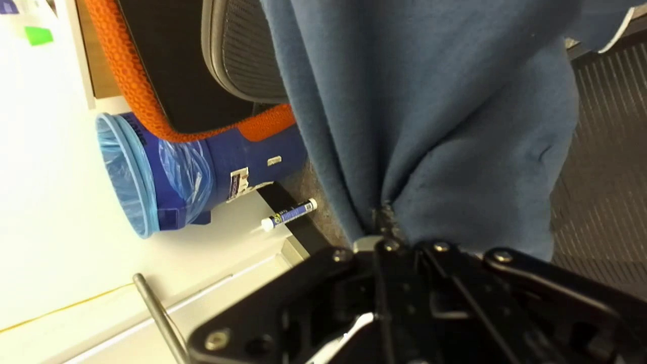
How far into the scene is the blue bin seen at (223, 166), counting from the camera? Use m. 1.481 m
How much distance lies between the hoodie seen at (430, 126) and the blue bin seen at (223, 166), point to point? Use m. 1.412 m
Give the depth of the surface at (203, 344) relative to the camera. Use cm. 8.4 cm
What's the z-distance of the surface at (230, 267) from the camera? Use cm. 172.2 cm
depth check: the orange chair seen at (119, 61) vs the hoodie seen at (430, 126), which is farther the orange chair
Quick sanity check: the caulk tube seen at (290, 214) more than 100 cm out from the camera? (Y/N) Y
